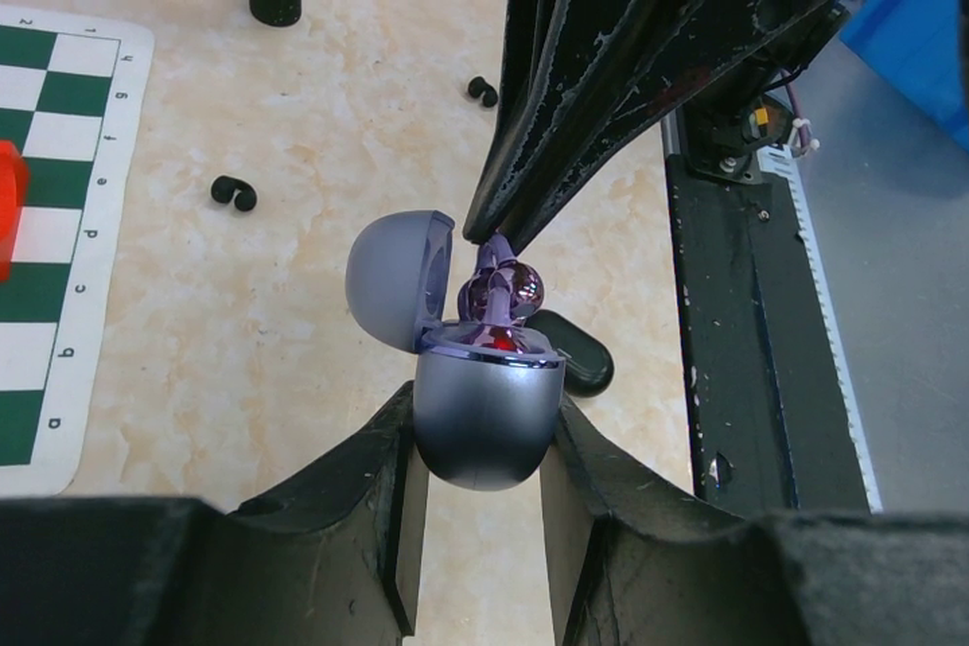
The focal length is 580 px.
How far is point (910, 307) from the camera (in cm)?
47.1
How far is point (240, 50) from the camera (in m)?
0.426
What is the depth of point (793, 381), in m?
0.401
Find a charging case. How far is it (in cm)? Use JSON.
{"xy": [490, 366], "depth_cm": 9.6}
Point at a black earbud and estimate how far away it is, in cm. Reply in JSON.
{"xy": [224, 185], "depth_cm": 35.5}
